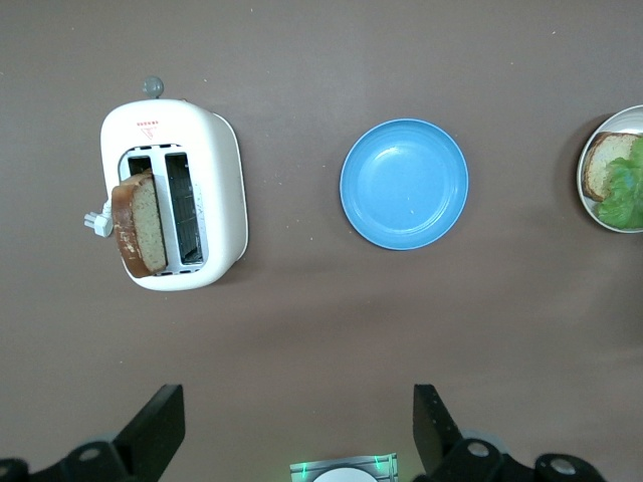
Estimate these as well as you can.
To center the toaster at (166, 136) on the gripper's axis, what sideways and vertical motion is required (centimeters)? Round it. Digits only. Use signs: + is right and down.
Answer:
(-17, -16)
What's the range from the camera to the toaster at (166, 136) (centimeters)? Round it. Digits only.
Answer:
43
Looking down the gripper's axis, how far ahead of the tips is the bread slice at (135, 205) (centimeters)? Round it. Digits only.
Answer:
23
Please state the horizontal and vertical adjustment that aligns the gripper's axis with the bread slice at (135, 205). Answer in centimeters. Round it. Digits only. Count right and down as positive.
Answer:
(-18, -8)
